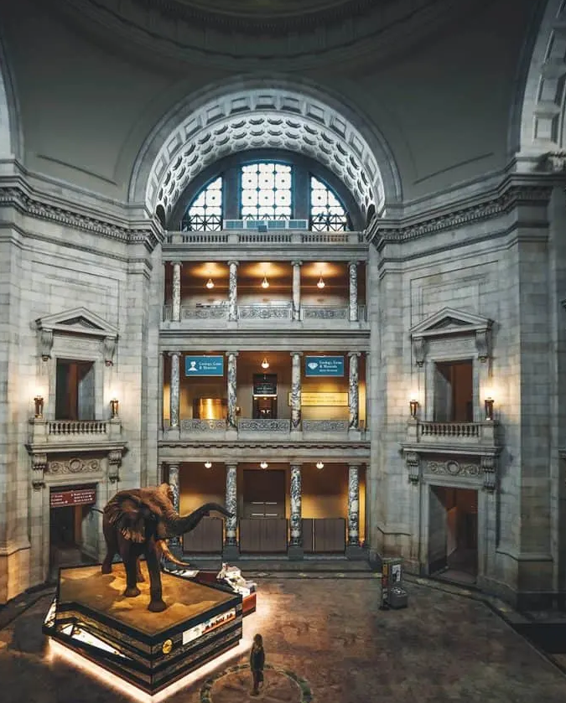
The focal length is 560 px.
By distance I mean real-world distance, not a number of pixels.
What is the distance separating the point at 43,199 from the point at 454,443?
56.4ft

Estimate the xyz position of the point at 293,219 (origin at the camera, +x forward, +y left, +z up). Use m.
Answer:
(27.80, -0.49, 6.66)

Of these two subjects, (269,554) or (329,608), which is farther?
(269,554)

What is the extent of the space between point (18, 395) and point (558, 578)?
18.7 meters

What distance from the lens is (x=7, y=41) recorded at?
18.0 meters

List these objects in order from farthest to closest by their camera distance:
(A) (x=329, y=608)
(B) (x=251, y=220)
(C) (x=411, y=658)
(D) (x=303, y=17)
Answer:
(B) (x=251, y=220) > (D) (x=303, y=17) > (A) (x=329, y=608) > (C) (x=411, y=658)

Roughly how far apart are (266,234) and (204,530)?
1309cm

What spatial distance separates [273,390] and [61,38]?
17476 mm

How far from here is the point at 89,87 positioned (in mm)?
20248

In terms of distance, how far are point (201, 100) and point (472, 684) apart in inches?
857

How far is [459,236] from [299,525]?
13.4 meters

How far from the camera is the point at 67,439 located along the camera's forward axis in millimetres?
20070

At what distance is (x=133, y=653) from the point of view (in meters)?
12.6

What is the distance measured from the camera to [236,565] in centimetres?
2235

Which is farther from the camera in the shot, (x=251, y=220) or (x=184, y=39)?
(x=251, y=220)

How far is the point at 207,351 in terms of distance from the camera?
24535mm

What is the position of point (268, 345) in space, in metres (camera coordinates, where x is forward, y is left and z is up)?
(24.40, 0.64, 0.27)

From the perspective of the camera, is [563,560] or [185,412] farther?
[185,412]

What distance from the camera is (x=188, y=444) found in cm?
2367

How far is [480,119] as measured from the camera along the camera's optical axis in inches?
800

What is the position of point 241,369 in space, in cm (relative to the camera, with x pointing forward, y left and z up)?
(2801, 212, -87)

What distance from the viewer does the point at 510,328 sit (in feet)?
63.2

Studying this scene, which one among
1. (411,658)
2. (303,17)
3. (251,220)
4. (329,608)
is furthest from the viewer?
(251,220)
